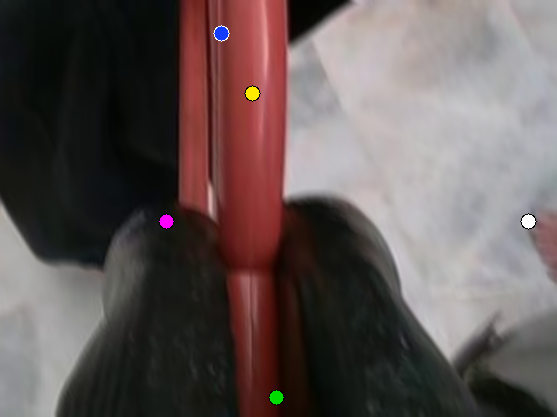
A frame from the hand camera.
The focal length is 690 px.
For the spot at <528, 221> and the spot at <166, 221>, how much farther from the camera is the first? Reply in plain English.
The additional distance from the camera to the spot at <528, 221>, beyond the spot at <166, 221>, is 33.7 inches.
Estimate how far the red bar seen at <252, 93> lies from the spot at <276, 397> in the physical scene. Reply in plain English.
Taking depth into account, the spot at <276, 397> and the red bar seen at <252, 93> are 1.5 inches apart.
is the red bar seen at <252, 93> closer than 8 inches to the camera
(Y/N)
Y.
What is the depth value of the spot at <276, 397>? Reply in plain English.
Measured from the camera, the spot at <276, 397> is 3.0 inches away.
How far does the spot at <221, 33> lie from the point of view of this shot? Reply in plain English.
The spot at <221, 33> is at a depth of 3.5 inches.
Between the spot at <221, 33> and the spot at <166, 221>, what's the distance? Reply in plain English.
A straight line from the spot at <221, 33> to the spot at <166, 221> would be 1.0 inches long.
